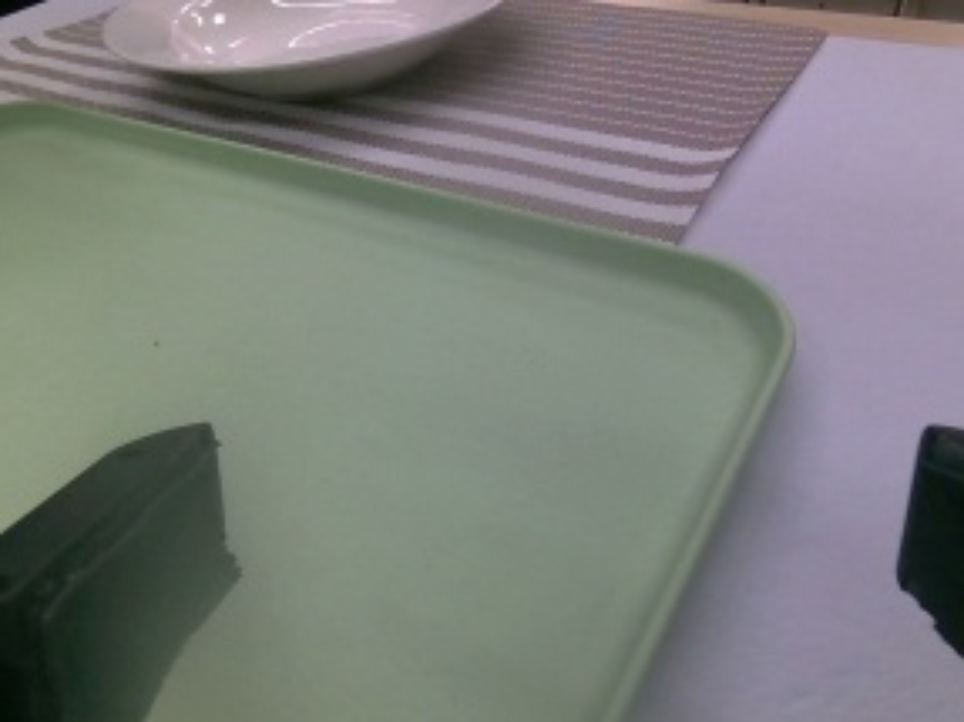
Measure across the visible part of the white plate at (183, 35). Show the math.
True size ≈ 15.1 cm
Edge pixels: (109, 48), (438, 48)
Apparent size = 438 − 109 = 329 px
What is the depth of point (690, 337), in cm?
20.0
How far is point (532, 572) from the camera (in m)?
0.155
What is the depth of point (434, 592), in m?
0.154
